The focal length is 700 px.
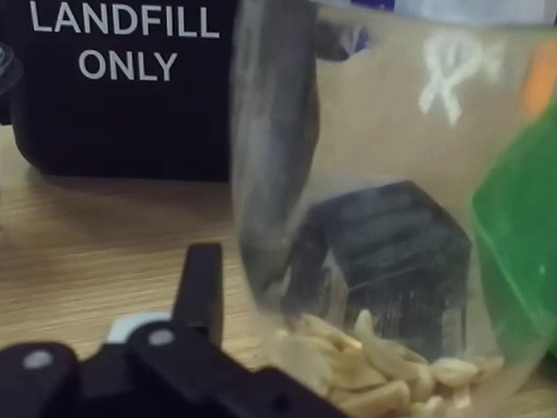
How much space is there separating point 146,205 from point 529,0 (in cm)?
34.0

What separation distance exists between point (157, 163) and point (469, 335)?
362mm

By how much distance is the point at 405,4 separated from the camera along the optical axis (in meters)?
0.16

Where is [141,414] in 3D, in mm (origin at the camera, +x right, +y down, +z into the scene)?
(-22, 33, 113)

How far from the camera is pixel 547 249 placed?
12.7 cm

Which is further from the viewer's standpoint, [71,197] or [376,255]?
[71,197]

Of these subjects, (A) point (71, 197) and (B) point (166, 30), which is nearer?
(B) point (166, 30)

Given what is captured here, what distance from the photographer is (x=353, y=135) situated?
111 millimetres

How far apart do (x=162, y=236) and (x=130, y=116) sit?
0.08m

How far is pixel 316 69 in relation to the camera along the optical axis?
0.11 meters

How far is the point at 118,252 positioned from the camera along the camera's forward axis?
0.41 m

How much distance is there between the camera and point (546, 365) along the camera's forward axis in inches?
13.25

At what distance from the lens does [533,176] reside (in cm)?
11.4

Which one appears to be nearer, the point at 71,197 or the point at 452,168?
the point at 452,168

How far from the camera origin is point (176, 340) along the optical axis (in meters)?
0.11

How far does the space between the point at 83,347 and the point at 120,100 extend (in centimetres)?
16.5

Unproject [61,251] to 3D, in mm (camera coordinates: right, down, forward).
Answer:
(-127, 24, 409)

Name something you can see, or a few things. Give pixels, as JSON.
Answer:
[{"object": "glass", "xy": [443, 167]}]
